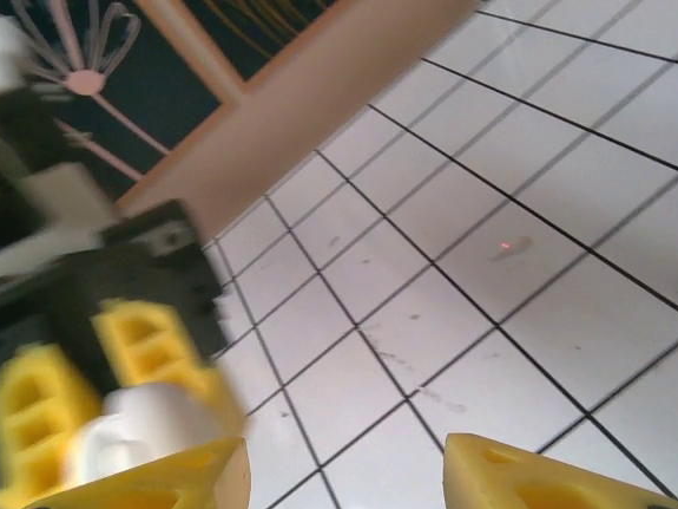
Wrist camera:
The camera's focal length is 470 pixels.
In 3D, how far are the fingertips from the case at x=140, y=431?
4.7 cm

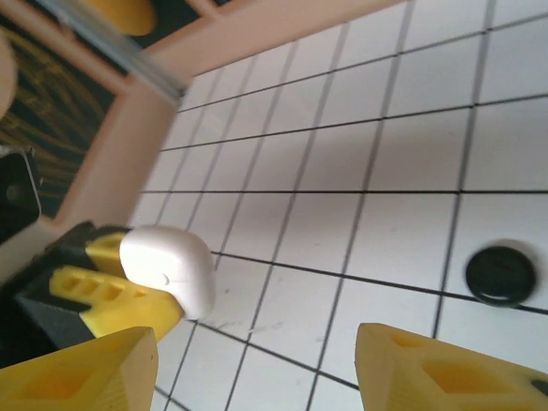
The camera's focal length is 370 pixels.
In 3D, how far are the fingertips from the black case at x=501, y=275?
27.8 cm

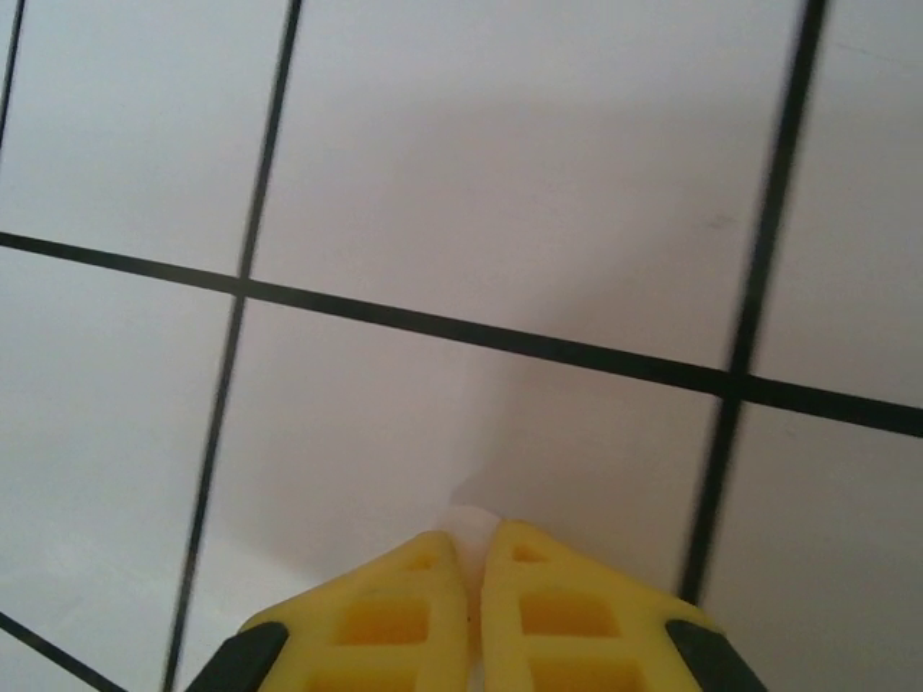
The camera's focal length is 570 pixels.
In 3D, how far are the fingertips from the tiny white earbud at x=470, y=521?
1.0 cm

